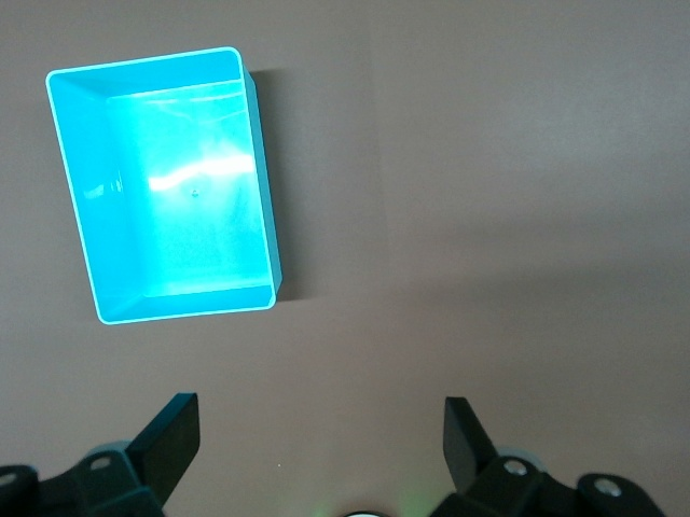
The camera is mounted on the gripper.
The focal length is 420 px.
Which has the larger distance to the camera, point (104, 238) or point (440, 417)?
Point (440, 417).
depth from camera for point (289, 470)
Report lengths in inches. No need to be exact.
27 in.
Measure point (104, 238) to point (357, 297), straight line. Report lengths in inches. No need to be exact.
14 in.
